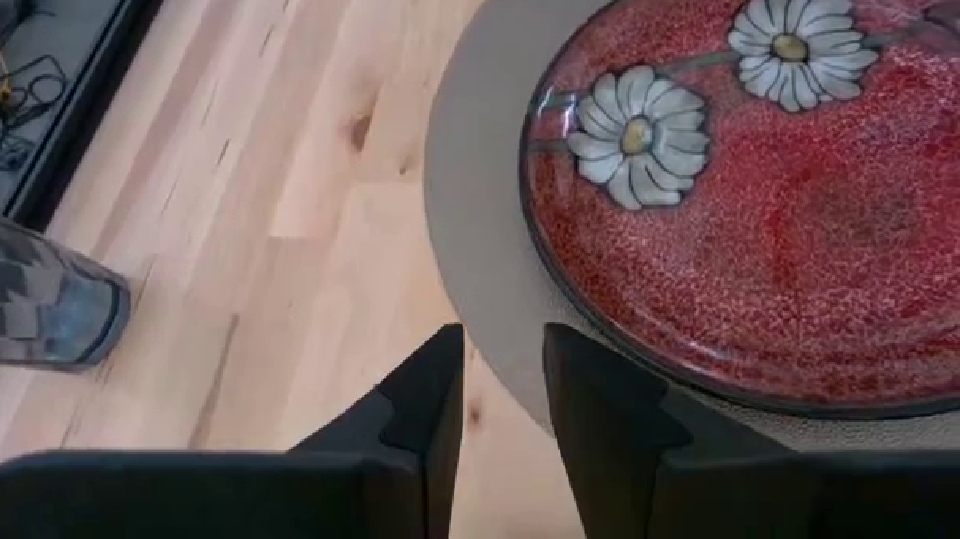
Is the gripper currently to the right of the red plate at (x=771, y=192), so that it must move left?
No.
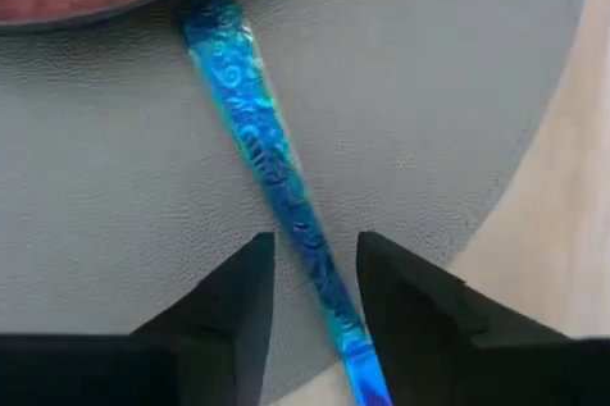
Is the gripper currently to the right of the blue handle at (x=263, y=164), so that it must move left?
Yes.
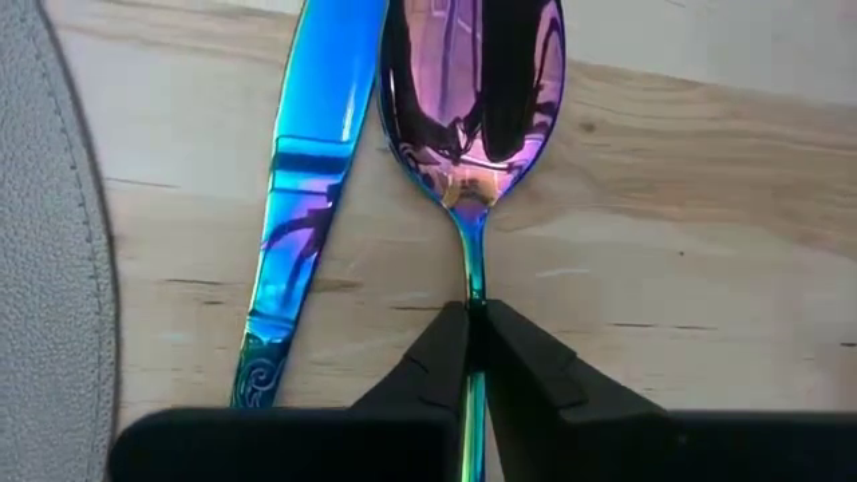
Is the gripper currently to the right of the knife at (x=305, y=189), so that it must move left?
Yes.
